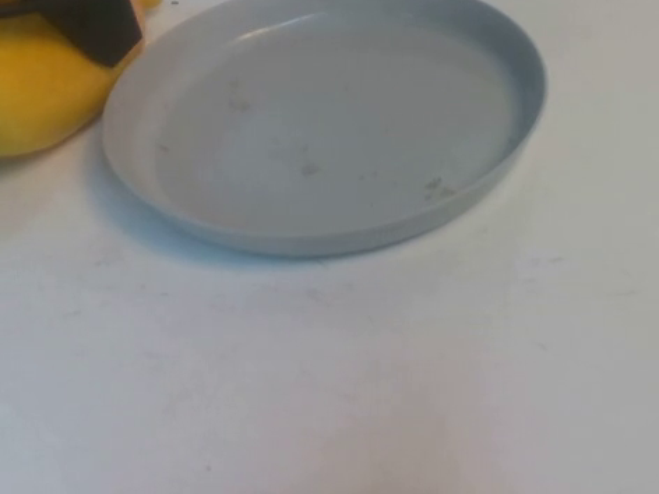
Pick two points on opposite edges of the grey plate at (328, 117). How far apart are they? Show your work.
Actual size ~ 18.1 cm
Edges: (107, 160), (546, 76)
Size in the image = sqrt((546 - 107)**2 + (160 - 76)**2) = 447 px
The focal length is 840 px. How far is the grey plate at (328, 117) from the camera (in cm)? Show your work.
Distance = focal length * actual size / size in the image = 840 * 18.1 / 447 = 34.0 cm
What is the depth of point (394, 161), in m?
0.340
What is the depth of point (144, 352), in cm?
27.7
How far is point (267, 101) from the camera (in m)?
0.373
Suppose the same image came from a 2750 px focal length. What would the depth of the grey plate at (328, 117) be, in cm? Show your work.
Distance = focal length * actual size / size in the image = 2750 * 18.1 / 447 = 111.4 cm
